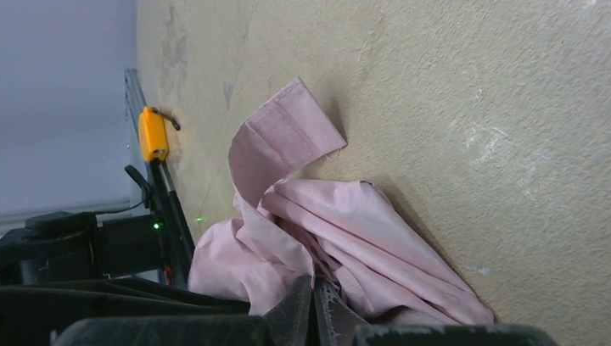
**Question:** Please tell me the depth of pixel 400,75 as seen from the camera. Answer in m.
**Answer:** It's 0.112 meters away.

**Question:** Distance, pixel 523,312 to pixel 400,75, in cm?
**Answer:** Approximately 7.3 centimeters.

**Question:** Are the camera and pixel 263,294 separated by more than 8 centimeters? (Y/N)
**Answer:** Y

